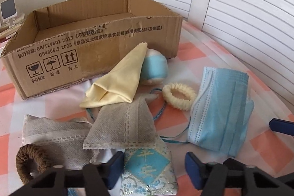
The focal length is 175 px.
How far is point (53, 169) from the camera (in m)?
0.083
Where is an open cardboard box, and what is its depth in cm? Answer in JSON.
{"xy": [92, 38], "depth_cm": 18.2}
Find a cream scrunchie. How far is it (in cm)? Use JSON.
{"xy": [179, 95], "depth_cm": 22.1}
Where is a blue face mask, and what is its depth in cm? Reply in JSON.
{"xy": [222, 111], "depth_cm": 15.4}
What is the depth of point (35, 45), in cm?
14.8
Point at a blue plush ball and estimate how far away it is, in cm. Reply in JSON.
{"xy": [155, 66], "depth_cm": 20.4}
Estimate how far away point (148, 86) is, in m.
0.229
